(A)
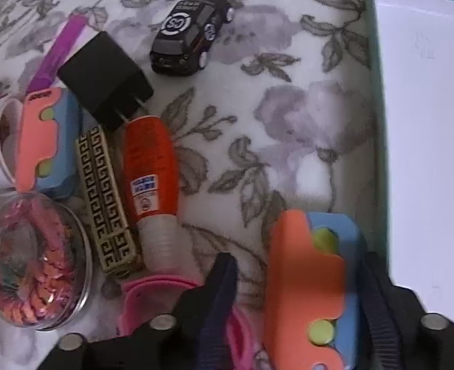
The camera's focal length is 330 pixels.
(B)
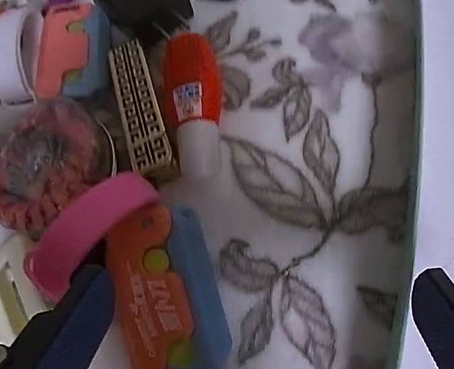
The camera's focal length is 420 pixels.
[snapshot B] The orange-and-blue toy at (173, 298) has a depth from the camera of 0.150 meters.
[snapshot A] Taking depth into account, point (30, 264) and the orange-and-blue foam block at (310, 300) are 0.133 meters apart.
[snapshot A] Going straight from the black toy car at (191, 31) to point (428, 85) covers 0.141 meters.
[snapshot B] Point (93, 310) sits 0.102 meters from the camera.
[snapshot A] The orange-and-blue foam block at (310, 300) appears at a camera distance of 0.113 meters.
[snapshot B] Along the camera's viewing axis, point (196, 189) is 0.186 meters out.
